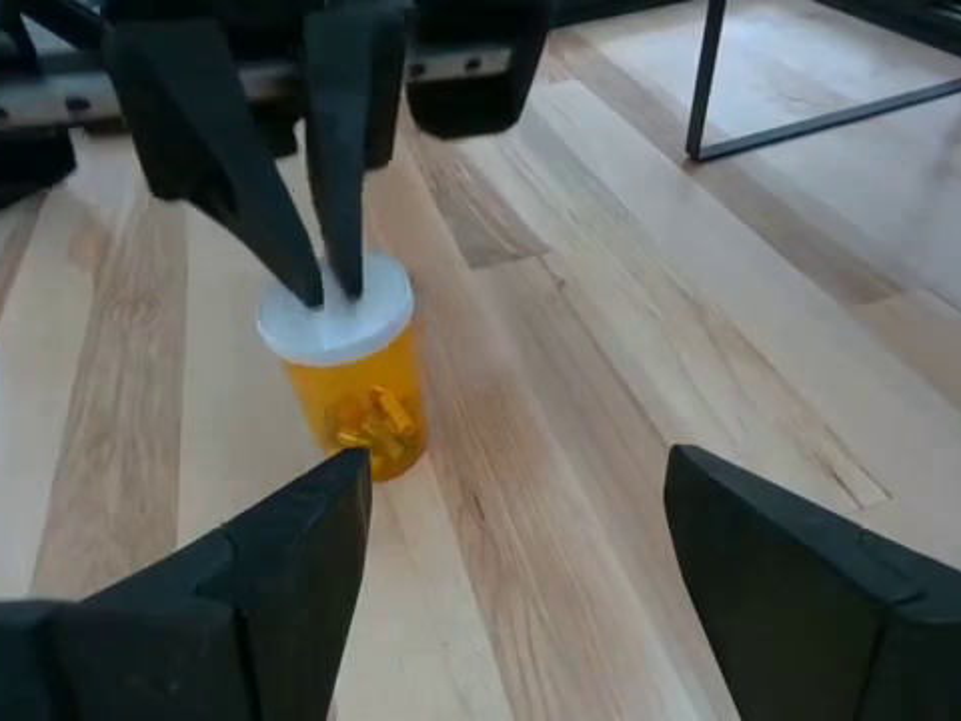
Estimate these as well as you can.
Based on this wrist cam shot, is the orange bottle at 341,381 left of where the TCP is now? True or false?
True.
